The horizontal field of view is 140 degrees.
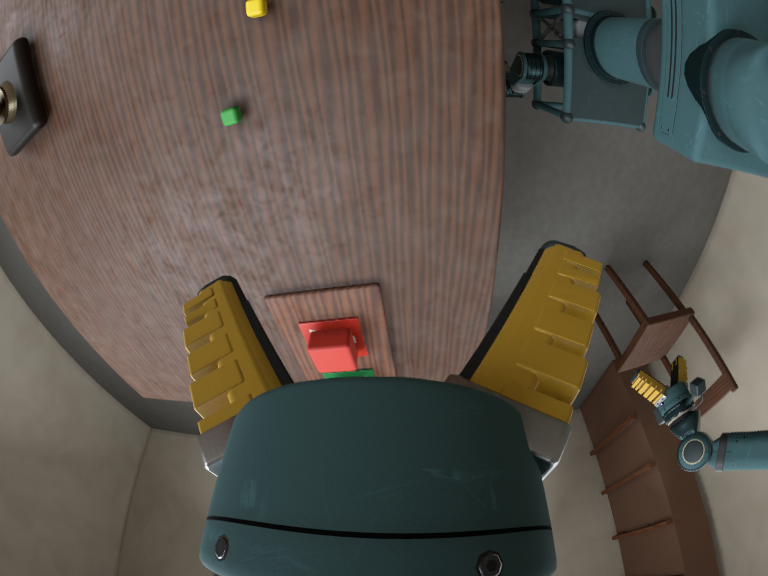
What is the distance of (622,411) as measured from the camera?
2026 millimetres

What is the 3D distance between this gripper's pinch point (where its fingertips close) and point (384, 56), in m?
0.378

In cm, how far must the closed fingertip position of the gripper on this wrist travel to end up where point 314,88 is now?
38.1

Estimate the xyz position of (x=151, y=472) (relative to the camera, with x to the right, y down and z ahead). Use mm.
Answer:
(-2960, 2349, 2742)

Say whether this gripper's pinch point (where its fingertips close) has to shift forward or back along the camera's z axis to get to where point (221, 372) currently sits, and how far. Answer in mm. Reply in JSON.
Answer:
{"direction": "back", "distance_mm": 46}

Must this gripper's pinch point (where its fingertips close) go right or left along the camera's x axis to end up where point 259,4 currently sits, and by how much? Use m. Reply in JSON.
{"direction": "left", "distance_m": 0.157}

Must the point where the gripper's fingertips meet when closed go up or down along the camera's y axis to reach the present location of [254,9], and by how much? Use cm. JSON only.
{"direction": "up", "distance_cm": 35.1}

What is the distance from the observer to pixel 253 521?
0.030m

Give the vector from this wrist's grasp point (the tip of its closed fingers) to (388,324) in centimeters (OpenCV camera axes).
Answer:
(0.9, 7.9, 56.1)

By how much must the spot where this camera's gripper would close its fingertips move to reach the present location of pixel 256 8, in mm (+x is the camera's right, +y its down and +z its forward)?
(-161, -351, 142)

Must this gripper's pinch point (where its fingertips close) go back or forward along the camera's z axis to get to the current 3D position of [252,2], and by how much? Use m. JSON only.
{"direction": "forward", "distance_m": 0.136}

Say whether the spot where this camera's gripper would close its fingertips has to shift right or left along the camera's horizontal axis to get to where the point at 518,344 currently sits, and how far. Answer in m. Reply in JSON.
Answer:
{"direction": "right", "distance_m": 0.030}

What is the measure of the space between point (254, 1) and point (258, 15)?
2.2 centimetres

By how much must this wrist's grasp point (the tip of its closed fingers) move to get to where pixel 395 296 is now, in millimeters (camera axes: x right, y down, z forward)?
(22, 16, 507)

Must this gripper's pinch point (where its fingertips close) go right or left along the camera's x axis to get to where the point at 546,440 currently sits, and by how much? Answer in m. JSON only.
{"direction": "right", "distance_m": 0.028}

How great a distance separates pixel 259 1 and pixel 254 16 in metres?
0.023

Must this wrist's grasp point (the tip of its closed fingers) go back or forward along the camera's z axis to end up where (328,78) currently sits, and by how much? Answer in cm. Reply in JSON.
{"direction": "forward", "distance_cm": 23.8}

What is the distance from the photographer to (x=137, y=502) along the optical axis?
2.399 metres

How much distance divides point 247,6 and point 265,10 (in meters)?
0.025

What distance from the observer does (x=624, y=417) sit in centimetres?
198.6
